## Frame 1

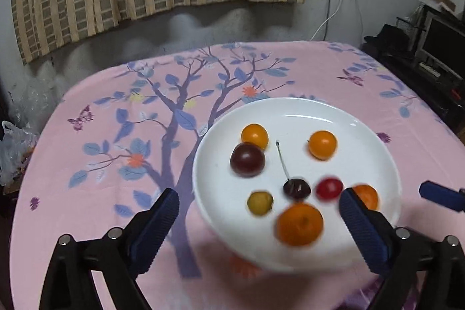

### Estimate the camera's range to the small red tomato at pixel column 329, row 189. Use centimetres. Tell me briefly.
20.6 cm.

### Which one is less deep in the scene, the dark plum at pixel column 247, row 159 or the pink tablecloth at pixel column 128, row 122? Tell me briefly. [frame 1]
The dark plum is the nearer one.

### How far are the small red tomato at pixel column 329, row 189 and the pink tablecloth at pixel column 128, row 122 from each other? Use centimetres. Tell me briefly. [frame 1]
roughly 32.4 cm

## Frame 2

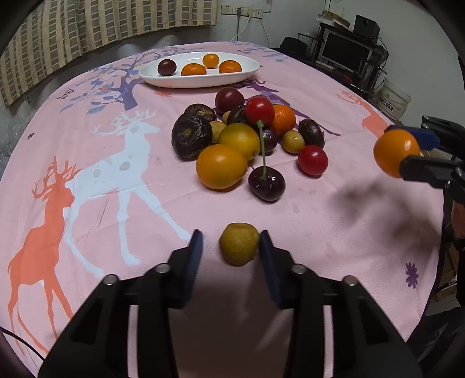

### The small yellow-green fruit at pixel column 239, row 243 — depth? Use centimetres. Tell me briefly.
10.6 cm, roughly.

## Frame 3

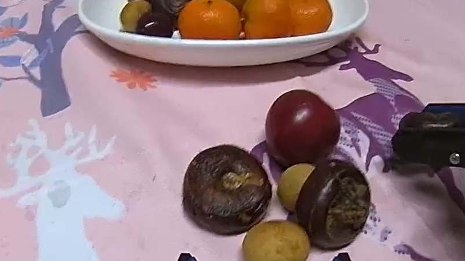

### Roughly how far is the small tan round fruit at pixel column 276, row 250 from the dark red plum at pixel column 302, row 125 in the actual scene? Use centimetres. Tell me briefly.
The distance is about 6.2 cm.

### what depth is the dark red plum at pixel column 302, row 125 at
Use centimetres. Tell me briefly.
The depth is 16.4 cm.

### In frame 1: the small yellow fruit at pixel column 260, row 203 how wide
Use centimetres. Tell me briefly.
Close to 2.6 cm.

